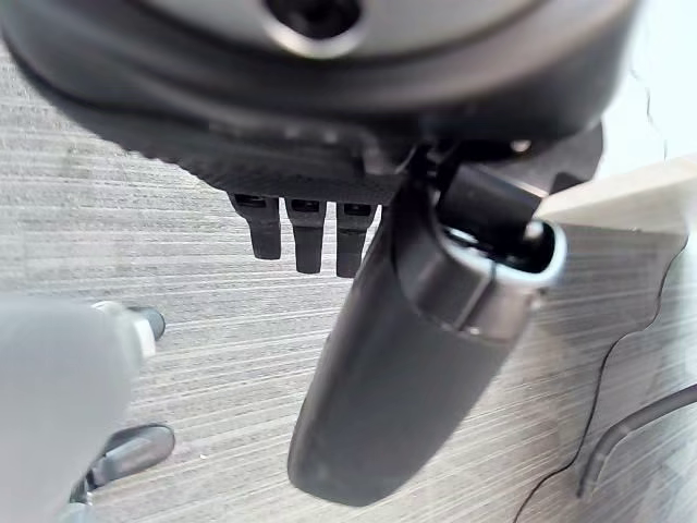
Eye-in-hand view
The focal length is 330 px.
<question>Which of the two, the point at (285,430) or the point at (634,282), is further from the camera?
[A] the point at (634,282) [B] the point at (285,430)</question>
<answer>[A] the point at (634,282)</answer>
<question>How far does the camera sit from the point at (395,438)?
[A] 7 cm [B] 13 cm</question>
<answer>[A] 7 cm</answer>
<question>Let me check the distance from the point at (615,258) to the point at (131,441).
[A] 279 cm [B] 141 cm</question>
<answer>[B] 141 cm</answer>
